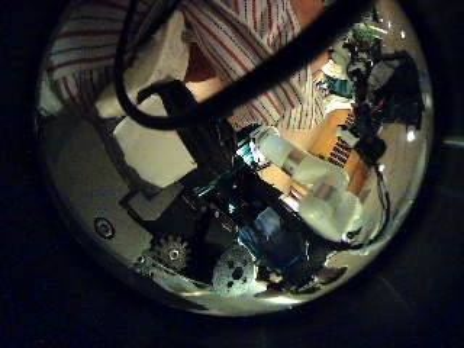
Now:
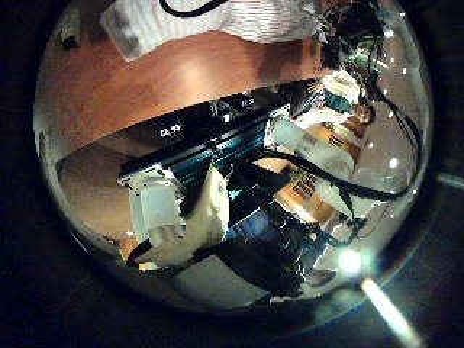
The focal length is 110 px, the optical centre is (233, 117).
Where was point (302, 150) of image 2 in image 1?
[288, 168]
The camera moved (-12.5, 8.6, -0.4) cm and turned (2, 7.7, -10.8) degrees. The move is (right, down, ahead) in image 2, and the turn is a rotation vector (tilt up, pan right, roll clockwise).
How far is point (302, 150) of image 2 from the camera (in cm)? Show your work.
In image 1: (288, 168)
Lens distortion: too large to triangulate
Estimated depth ≈ 30.0 cm
